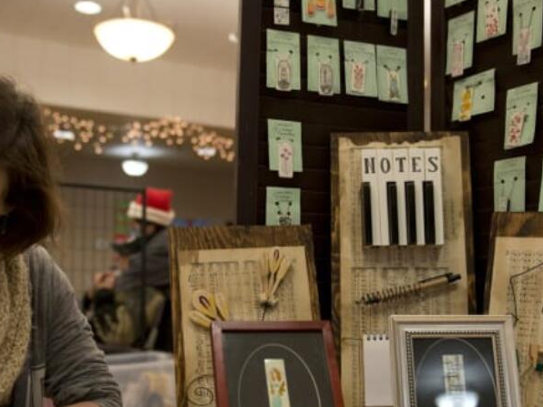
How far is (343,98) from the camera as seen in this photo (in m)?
1.49

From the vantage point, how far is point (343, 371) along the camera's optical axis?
127cm

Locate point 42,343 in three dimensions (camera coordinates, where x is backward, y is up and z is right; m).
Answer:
(-1.41, -0.27, -0.44)

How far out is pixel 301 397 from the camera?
3.37 ft

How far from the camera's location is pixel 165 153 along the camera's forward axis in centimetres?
830

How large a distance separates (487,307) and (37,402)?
0.83 metres

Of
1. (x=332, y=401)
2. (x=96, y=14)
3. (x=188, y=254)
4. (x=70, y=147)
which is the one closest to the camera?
(x=332, y=401)

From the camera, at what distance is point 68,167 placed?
8683 millimetres

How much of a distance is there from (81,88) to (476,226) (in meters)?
5.85

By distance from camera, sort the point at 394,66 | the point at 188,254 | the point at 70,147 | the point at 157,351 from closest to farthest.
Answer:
the point at 188,254 → the point at 394,66 → the point at 157,351 → the point at 70,147

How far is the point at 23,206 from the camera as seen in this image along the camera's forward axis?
1.33 m

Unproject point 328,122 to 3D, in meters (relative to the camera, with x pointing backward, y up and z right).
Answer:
(-1.48, 0.16, 0.11)

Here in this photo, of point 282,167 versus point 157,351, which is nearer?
point 282,167

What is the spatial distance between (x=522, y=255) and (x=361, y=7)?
23.4 inches

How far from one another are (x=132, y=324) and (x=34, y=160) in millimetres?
2636

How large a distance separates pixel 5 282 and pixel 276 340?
564 millimetres

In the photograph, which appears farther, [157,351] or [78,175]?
[78,175]

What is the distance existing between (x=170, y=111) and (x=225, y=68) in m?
0.74

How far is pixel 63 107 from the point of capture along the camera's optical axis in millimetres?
6781

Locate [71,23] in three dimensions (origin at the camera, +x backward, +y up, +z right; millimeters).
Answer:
(-6273, 1462, -1632)

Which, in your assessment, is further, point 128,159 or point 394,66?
point 128,159

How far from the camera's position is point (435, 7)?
61.6 inches

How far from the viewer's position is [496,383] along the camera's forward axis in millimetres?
1052
